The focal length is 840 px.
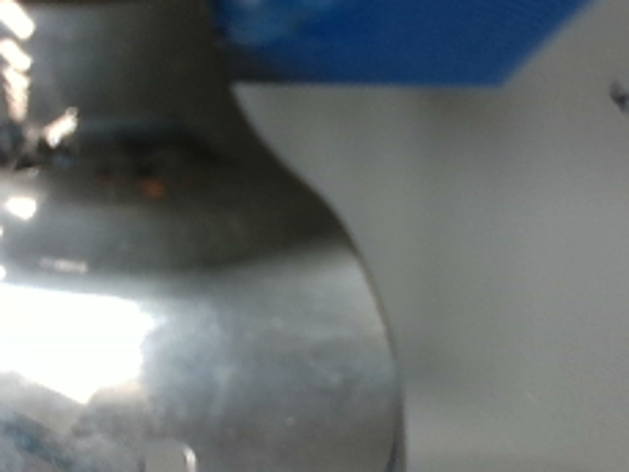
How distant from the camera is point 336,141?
0.435 ft

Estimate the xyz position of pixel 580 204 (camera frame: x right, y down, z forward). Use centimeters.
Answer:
(4.4, -0.5, 14.1)

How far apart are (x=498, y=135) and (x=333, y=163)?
0.03 metres

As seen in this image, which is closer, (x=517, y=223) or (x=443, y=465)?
(x=517, y=223)

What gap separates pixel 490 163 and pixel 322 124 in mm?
28

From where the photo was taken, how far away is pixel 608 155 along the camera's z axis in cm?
13.5

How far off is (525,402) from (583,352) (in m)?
0.02

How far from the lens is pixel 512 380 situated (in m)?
0.16

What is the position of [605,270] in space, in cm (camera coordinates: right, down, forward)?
(5.1, 0.6, 14.8)

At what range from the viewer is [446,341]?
0.16 metres

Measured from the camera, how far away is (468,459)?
175 millimetres

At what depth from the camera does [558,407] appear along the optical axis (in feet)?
0.55

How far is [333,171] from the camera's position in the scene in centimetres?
13.6

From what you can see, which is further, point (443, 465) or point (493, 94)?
point (443, 465)

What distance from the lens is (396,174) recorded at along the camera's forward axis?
13.6 centimetres

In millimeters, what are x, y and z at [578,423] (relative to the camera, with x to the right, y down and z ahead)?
(53, 38, 170)

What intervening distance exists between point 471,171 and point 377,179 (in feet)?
0.05

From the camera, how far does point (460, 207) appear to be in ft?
0.46

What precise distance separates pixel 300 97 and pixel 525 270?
5.1cm

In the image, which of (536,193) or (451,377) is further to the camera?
(451,377)

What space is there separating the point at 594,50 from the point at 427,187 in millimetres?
32
